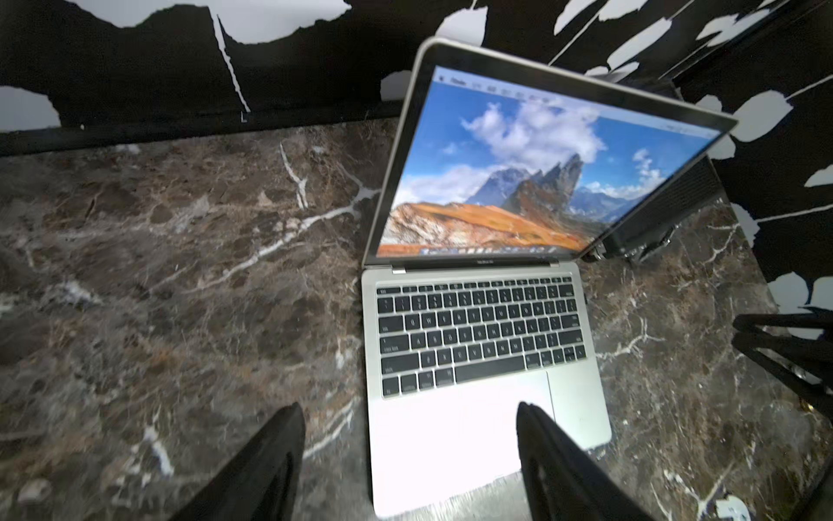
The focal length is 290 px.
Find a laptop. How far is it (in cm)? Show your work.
Location: (533, 150)
Edges: (467, 490), (579, 75)
Apparent size = sqrt((579 - 467)^2 + (490 - 75)^2) = 430 px
True size: about 35.6 cm
Depth = focal length * true size / apparent size = 290 * 35.6 / 430 = 24.0 cm
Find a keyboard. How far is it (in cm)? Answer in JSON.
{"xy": [461, 331], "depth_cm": 33.1}
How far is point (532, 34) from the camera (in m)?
0.377
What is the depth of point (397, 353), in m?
0.301
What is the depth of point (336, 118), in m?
0.343
